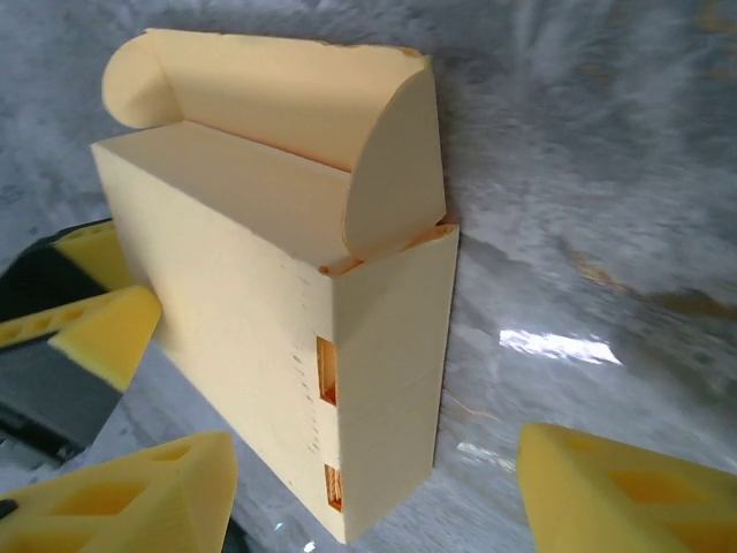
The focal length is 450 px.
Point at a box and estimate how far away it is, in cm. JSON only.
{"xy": [266, 300], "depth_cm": 11.7}
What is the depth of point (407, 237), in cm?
10.6
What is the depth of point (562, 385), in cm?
11.2
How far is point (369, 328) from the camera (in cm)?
10.7
